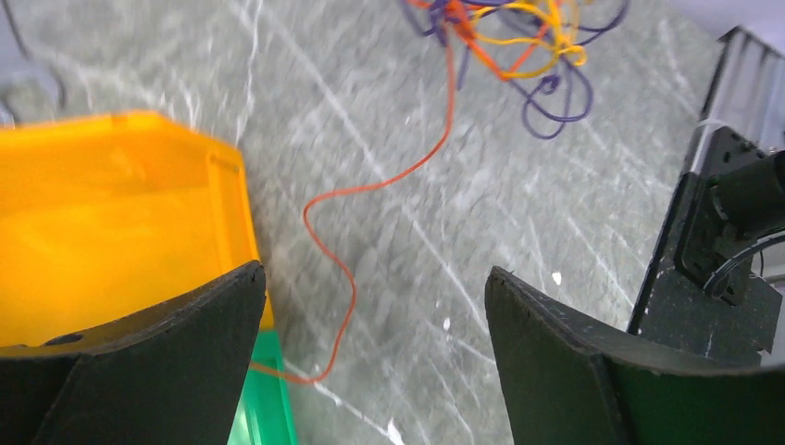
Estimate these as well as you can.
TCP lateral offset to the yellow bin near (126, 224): left 16.8 cm
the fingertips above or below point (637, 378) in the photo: above
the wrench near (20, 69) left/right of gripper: left
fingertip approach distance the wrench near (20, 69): 17.2 cm
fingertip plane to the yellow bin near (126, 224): 8.1 cm
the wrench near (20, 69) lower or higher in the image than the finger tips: higher
